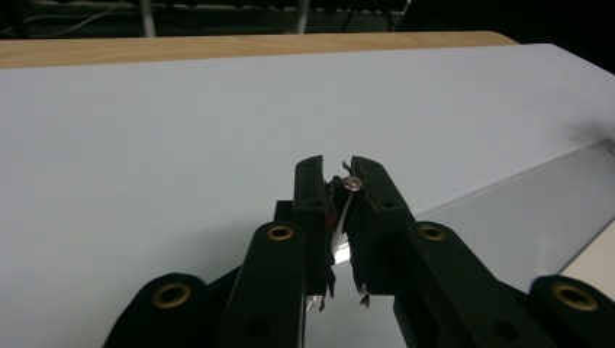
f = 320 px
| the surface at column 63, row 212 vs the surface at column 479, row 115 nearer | The surface at column 63, row 212 |
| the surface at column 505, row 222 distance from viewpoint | 18.6 cm |
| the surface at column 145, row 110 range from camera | 19.6 cm |
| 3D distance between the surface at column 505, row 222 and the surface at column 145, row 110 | 22.9 cm |
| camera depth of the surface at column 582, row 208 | 21.1 cm |
